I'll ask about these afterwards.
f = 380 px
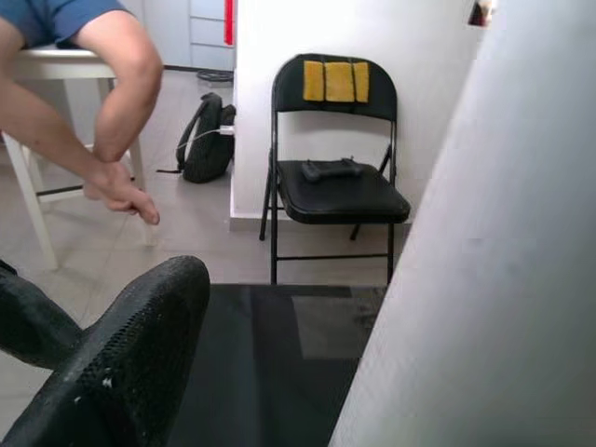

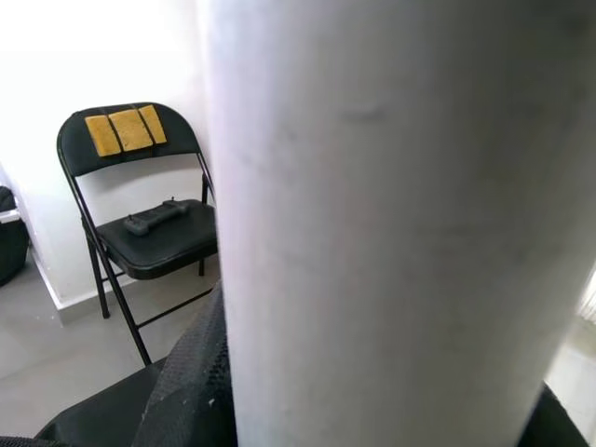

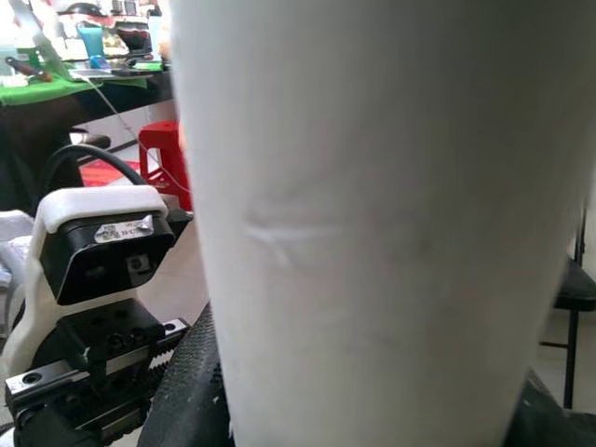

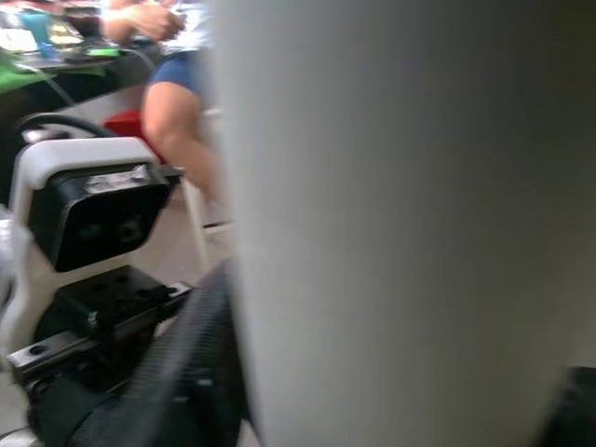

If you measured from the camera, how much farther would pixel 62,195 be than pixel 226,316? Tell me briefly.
4.7 cm, approximately.
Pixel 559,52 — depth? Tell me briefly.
Roughly 4.4 cm.
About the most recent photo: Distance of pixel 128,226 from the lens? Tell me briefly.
I'd say 14.4 cm.
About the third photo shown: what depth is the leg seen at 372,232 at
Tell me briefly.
Somewhere near 4.9 cm.
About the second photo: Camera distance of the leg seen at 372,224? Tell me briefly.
5.2 cm from the camera.
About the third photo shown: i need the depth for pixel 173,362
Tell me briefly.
Its depth is about 6.7 cm.
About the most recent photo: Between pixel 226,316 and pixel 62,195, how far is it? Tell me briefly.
roughly 8.1 cm
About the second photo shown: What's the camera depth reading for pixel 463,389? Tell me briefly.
I'd say 6.2 cm.
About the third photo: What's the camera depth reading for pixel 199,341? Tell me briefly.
6.8 cm from the camera.
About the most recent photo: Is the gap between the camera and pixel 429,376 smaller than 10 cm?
yep
